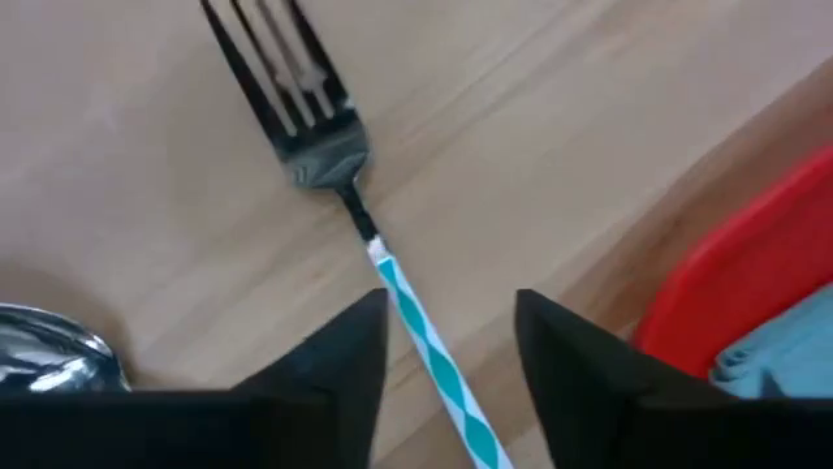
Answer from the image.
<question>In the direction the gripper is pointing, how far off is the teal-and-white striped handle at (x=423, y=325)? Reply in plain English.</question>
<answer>The approach depth from the fingertips to the teal-and-white striped handle at (x=423, y=325) is about 6.2 centimetres.</answer>
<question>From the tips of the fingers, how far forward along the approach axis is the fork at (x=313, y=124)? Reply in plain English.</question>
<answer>Along the tool axis, the fork at (x=313, y=124) sits beyond the tool tip by 6.0 centimetres.</answer>
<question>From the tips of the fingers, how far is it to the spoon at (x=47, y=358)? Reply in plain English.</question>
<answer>Measured from the fingertips, the spoon at (x=47, y=358) is 15.8 centimetres away.</answer>
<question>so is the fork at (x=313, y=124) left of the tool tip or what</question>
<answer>Yes</answer>
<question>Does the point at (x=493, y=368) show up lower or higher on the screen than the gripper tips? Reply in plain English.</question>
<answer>The point at (x=493, y=368) is lower in the camera image.</answer>
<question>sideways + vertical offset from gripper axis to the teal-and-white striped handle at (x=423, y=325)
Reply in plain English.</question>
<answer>The alignment correction needed for the teal-and-white striped handle at (x=423, y=325) in the gripper's own frame is 0.9 centimetres left and 4.2 centimetres down.</answer>
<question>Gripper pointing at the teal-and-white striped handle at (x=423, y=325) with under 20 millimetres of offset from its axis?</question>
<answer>No</answer>
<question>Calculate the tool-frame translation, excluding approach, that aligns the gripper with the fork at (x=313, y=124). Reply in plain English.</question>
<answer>The sideways and vertical offset from the gripper's axis to the fork at (x=313, y=124) is 4.9 centimetres left and 4.2 centimetres up.</answer>
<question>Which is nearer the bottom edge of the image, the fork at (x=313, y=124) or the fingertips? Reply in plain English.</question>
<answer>The fingertips are nearer the bottom of the image than the fork at (x=313, y=124).</answer>
